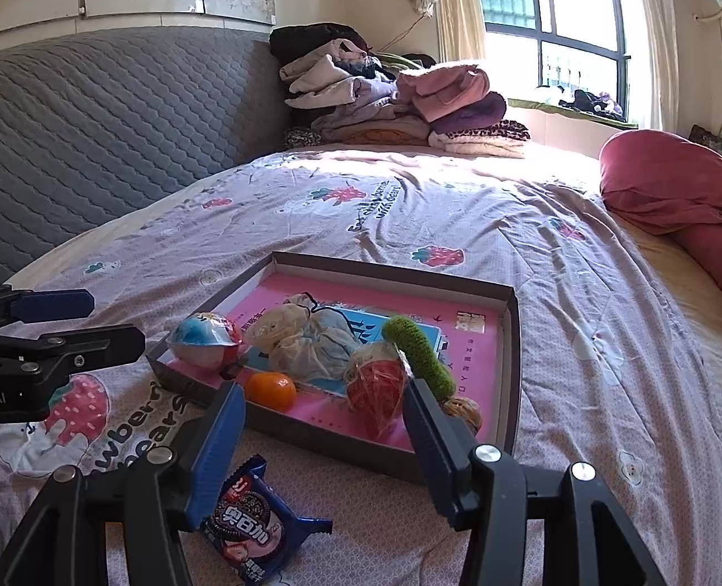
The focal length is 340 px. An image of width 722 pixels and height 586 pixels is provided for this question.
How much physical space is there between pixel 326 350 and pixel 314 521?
14.5cm

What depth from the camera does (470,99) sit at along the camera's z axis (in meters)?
1.020

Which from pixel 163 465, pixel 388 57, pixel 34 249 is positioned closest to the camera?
pixel 163 465

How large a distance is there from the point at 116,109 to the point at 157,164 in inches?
8.43

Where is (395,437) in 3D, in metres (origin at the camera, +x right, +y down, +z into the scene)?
(0.026, 0.101, 0.226)

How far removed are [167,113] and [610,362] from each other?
115.1 centimetres

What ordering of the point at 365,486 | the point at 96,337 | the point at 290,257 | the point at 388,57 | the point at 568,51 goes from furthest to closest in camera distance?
1. the point at 568,51
2. the point at 388,57
3. the point at 290,257
4. the point at 365,486
5. the point at 96,337

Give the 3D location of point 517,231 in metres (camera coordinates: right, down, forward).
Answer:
(0.265, -0.103, 0.529)

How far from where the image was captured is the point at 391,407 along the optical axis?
21.4 cm

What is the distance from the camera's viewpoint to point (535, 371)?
0.928 ft

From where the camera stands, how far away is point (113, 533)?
14.6 centimetres

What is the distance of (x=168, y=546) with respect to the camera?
0.044 m

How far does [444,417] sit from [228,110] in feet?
4.165

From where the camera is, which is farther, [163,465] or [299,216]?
[299,216]

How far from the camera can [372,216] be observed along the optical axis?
57.7 cm

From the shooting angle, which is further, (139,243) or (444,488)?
(139,243)

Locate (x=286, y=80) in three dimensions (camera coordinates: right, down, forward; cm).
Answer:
(-30.2, -93.7, 127.4)

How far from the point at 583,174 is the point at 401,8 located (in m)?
2.202

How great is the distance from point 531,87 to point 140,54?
3.149 metres

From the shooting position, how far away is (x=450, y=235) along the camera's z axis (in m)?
0.523

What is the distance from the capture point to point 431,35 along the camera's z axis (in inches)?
81.65

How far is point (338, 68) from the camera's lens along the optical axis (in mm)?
1149

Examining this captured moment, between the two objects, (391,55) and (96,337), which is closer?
(96,337)
